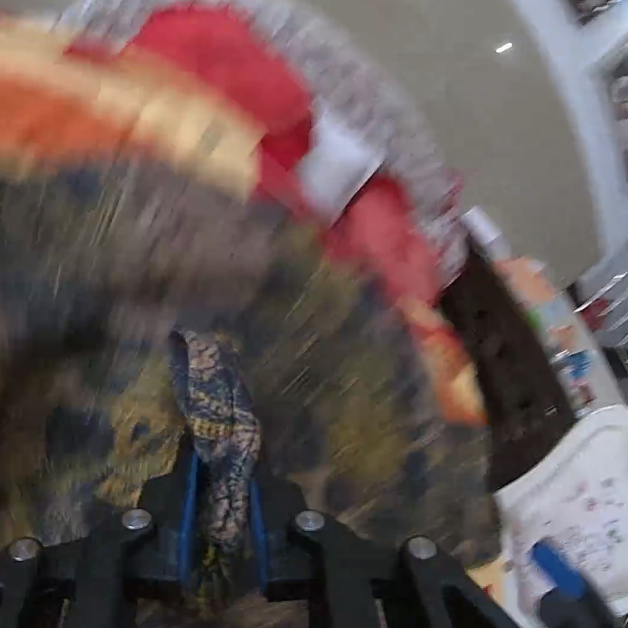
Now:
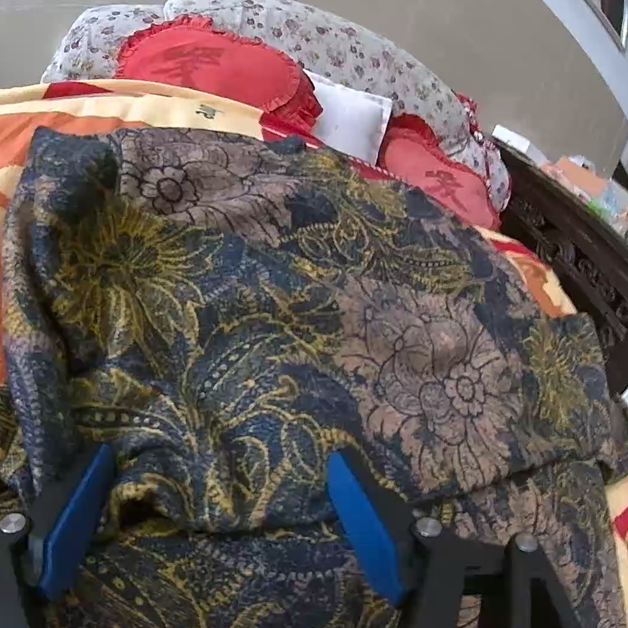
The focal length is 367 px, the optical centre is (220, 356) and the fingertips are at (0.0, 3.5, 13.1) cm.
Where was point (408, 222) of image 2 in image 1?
[356, 314]
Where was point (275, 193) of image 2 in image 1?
[256, 262]
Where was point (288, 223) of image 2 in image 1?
[255, 292]
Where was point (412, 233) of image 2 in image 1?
[354, 327]
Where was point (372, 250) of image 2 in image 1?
[316, 336]
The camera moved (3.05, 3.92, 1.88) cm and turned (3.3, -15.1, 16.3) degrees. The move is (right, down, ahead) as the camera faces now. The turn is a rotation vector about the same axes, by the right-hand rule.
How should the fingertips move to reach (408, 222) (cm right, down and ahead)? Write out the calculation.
Same point in image 1: (356, 314)
Lens distortion: too large to triangulate
Depth by eye ≈ 22.6 cm
Right of the camera ≈ 13.5 cm
Down from the camera ≈ -9.6 cm
Offset = (right, down, depth) - fingertips = (13.5, -9.6, 22.6) - (0.0, 3.5, 13.1) = (13.5, -13.1, 9.5) cm
Is that point where the fingertips would close? no
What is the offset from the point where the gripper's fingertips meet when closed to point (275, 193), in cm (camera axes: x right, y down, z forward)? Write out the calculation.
Same point in image 1: (256, 262)
Lens distortion: too large to triangulate
Depth by eye ≈ 19.7 cm
Right of the camera ≈ 3.2 cm
Down from the camera ≈ -9.5 cm
Offset = (right, down, depth) - fingertips = (3.2, -9.5, 19.7) - (0.0, 3.5, 13.1) = (3.2, -13.0, 6.6) cm
Is that point where the fingertips would close? no
